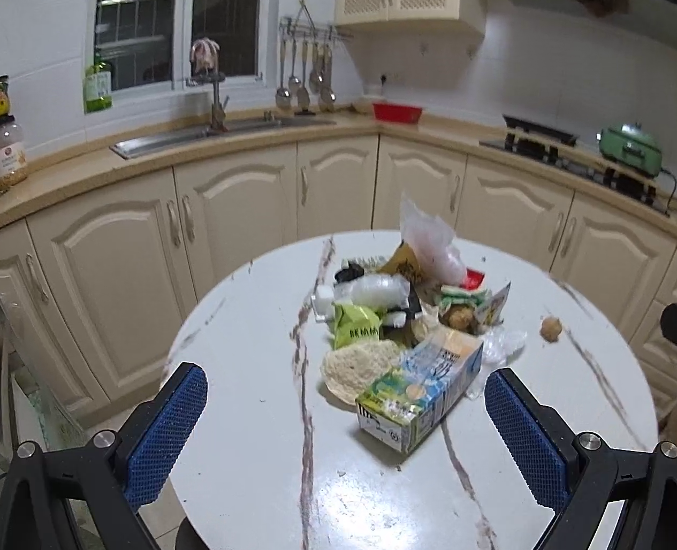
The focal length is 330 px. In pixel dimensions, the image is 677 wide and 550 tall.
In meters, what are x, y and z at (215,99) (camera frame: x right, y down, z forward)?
(-0.522, -0.747, 1.249)

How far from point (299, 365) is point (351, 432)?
106 mm

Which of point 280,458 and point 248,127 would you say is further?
point 248,127

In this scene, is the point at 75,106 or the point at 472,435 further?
the point at 75,106

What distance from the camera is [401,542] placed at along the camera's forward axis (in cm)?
21.3

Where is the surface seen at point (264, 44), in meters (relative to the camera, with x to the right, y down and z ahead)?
(-0.378, -1.167, 1.417)

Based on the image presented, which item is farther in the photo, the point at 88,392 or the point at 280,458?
the point at 88,392

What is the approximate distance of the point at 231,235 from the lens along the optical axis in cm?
106.1

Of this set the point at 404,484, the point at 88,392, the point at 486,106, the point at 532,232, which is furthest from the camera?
the point at 486,106

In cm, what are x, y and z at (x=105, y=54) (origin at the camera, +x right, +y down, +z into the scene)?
(-99.2, -93.9, 96.4)

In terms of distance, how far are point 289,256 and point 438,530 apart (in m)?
0.479

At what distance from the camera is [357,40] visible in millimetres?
1708

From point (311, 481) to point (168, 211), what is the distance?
0.831m

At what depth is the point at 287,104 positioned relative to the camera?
5.232ft

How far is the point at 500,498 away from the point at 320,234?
120.8 cm

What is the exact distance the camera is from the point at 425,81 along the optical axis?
5.466 ft

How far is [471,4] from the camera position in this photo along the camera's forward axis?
1137 mm

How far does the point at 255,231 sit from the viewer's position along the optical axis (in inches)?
44.45

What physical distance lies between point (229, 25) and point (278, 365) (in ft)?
5.524

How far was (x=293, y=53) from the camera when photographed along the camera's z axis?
1505 millimetres

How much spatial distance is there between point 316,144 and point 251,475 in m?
1.110

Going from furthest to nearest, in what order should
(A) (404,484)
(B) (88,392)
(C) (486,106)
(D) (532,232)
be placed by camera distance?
(C) (486,106)
(D) (532,232)
(B) (88,392)
(A) (404,484)

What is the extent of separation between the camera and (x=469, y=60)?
1441 mm
